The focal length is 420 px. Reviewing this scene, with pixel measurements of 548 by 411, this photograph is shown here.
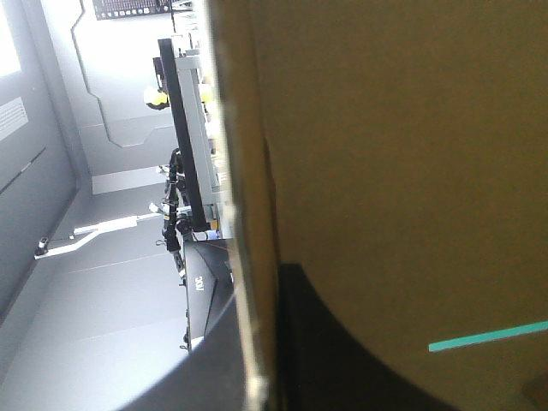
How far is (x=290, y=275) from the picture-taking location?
0.349ft

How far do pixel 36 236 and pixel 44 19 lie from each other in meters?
1.550

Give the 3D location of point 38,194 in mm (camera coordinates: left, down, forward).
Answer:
(1713, 77, 3163)

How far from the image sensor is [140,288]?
314.0 cm

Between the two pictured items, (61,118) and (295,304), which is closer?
(295,304)

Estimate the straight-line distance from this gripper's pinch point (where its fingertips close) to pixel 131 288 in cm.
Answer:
326.4

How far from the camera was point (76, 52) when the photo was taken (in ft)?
10.029

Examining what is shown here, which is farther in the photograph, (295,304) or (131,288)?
(131,288)

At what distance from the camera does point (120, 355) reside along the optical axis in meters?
2.664

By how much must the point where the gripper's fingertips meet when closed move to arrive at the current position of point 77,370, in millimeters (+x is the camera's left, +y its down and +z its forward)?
(1162, 1089, 2455)

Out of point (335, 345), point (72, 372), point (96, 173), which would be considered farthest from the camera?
point (96, 173)

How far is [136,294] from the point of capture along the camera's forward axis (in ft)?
10.115

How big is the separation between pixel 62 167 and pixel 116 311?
1275 millimetres

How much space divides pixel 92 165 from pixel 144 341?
1546 millimetres

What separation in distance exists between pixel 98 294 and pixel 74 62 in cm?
169.2

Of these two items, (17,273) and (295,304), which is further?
(17,273)

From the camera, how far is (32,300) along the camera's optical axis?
116.18 inches

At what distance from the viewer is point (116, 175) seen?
11.717 feet

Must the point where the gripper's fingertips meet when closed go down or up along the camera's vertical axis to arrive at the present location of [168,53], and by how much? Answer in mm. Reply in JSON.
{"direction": "up", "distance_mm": 448}

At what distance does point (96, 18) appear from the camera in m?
2.931

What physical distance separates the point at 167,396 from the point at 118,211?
12.164ft

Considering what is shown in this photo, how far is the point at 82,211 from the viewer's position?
139.81 inches

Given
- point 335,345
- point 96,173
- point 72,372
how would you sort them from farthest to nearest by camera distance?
point 96,173
point 72,372
point 335,345

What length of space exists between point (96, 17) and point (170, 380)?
3304 millimetres

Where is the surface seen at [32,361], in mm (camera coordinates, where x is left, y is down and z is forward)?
(1457, 1090, 2626)

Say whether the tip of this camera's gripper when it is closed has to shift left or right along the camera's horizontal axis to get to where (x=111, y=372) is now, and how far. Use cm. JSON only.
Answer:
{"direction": "left", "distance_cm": 95.2}

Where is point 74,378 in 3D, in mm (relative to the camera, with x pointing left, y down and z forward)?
(1159, 1150, 2526)
